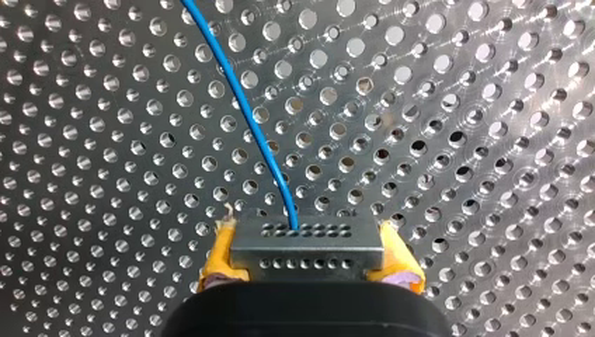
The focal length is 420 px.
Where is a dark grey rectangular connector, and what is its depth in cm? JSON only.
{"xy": [327, 252], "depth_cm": 11.1}
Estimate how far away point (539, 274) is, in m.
0.245
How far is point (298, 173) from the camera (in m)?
0.247
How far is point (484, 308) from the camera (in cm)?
25.7
